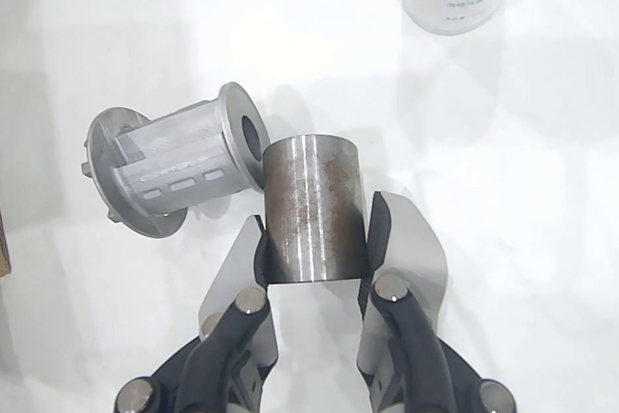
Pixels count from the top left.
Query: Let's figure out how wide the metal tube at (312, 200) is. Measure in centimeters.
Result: Approximately 3.4 centimeters.
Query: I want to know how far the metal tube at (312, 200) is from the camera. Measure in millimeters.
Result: Approximately 107 millimeters.
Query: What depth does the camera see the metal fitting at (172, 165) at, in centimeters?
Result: Approximately 12.4 centimeters.
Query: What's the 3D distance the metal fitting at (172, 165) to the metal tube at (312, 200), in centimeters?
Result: Approximately 5.9 centimeters.
